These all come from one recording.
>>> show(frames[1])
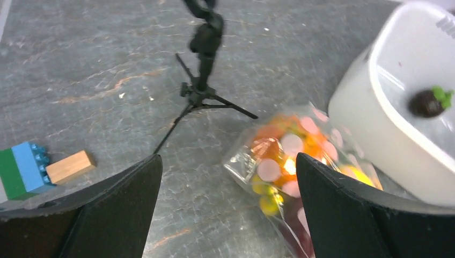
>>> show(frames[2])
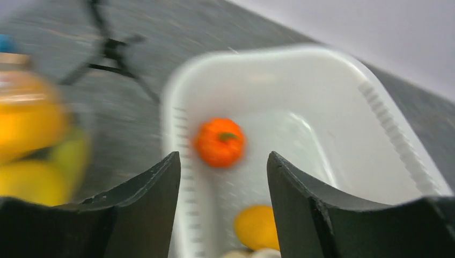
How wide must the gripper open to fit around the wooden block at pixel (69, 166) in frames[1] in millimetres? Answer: Around 28 millimeters.
